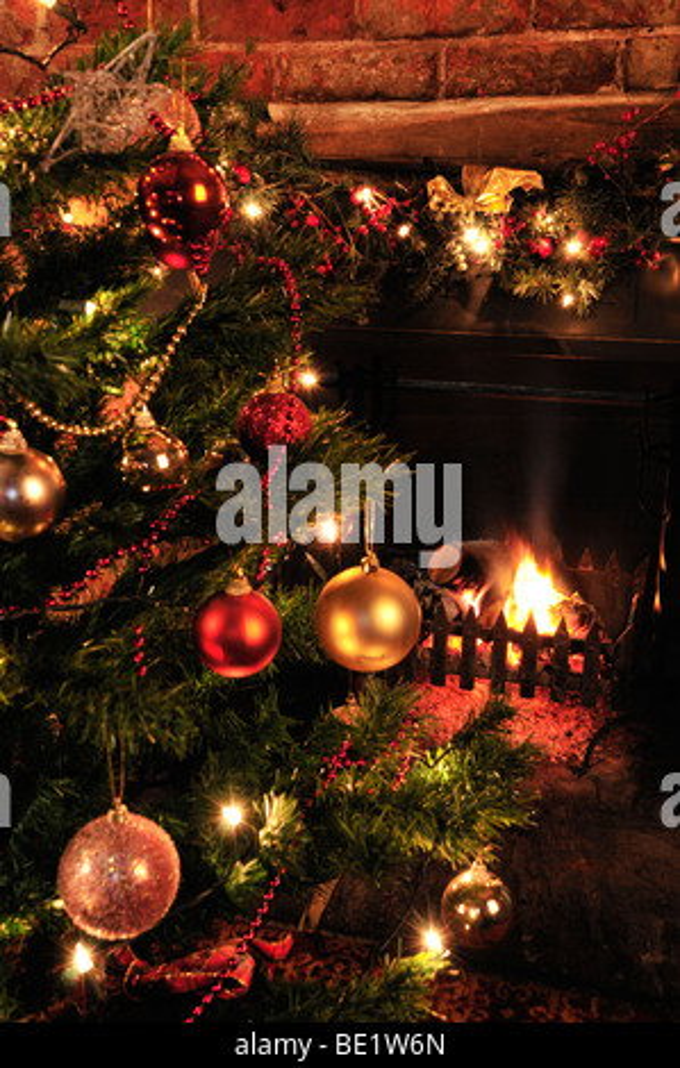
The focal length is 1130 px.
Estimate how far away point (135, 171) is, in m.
0.92
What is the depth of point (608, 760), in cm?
194.3
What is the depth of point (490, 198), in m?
1.47
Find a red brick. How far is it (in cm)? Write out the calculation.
Position in the image: (528, 67)
Edges: (446, 69), (615, 64)
Size in the image = √((615 - 446)² + (69 - 64)²) = 169 px
Physical size ≈ 20.0 cm
Depth = focal length × physical size / size in the image = 1130 × 20.0 / 169 = 133.7 cm
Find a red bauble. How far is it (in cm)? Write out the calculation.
Position in the image: (183, 207)
Edges: (178, 153), (187, 269)
Size in the image = √((187 - 178)² + (269 - 153)²) = 116 px
Physical size ≈ 9.3 cm
Depth = focal length × physical size / size in the image = 1130 × 9.3 / 116 = 90.6 cm
